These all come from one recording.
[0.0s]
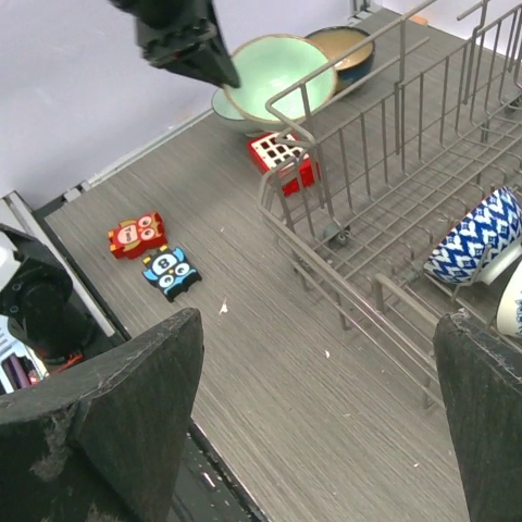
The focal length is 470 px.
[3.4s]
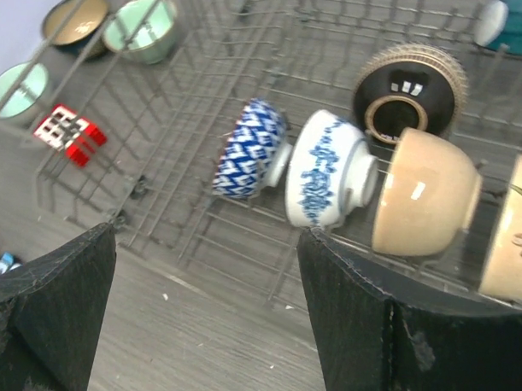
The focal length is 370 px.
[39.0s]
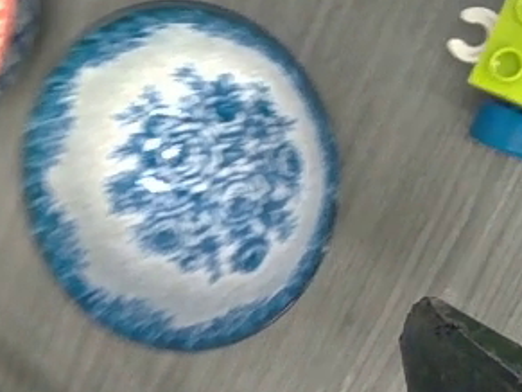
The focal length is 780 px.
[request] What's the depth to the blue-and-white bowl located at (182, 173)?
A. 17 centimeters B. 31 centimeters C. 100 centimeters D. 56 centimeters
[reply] B
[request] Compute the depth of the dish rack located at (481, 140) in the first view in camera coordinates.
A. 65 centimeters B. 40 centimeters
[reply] A
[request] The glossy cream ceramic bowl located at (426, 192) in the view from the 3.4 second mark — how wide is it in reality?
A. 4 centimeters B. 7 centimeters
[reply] B
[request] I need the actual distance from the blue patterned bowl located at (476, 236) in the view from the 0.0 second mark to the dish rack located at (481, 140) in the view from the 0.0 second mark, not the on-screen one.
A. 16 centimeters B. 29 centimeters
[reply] B
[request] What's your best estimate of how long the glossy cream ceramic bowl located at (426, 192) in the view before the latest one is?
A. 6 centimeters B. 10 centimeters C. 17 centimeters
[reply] B
